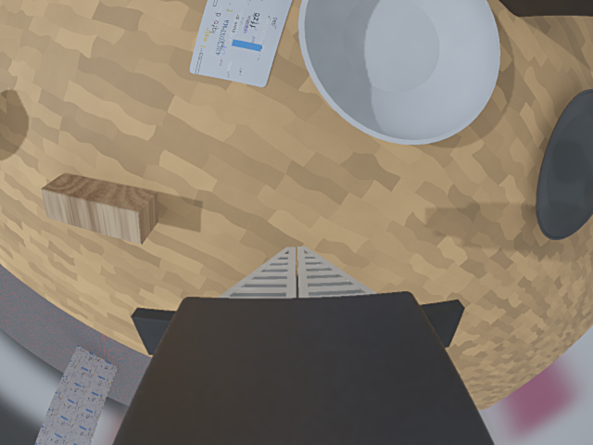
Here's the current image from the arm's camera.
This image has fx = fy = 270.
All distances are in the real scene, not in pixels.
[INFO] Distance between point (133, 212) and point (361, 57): 0.186 m
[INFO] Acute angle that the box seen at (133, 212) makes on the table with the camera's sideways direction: 14°
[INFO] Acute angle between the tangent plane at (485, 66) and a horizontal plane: 69°
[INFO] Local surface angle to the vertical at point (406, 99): 58°
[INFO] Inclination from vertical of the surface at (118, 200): 0°
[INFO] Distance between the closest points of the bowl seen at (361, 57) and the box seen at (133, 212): 0.143 m
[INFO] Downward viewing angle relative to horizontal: 59°
